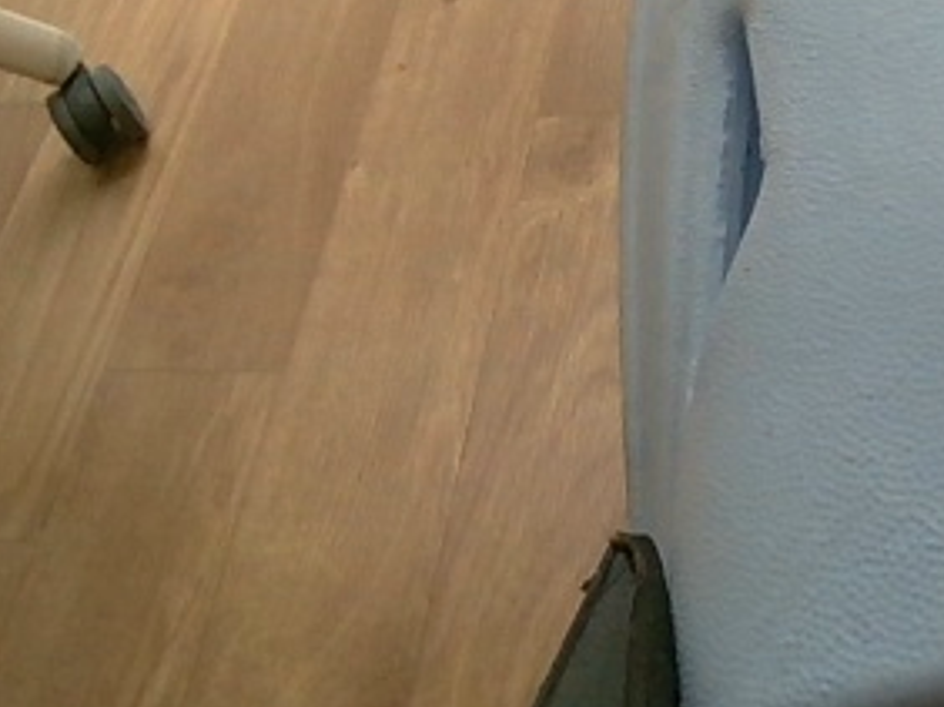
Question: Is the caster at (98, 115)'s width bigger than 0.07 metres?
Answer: no

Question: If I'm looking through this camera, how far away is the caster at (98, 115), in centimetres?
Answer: 80.2 centimetres.

